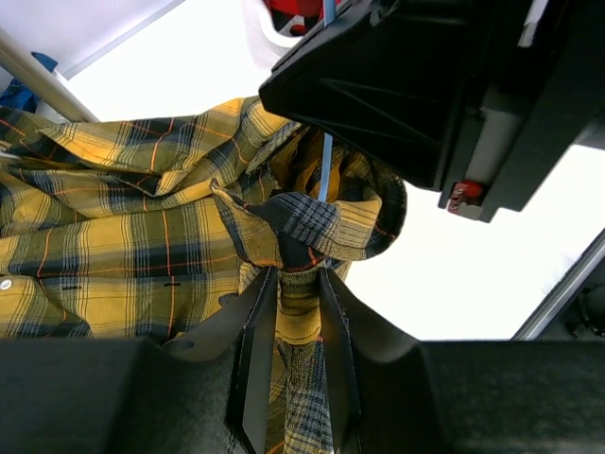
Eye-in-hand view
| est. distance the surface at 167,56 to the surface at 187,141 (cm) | 25.9 |
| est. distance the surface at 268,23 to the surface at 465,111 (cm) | 45.3 |
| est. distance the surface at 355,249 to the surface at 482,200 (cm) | 6.9 |
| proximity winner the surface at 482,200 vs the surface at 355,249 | surface at 482,200 |
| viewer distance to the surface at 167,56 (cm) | 57.2 |
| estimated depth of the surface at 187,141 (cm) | 40.2 |
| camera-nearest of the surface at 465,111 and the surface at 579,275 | surface at 465,111 |
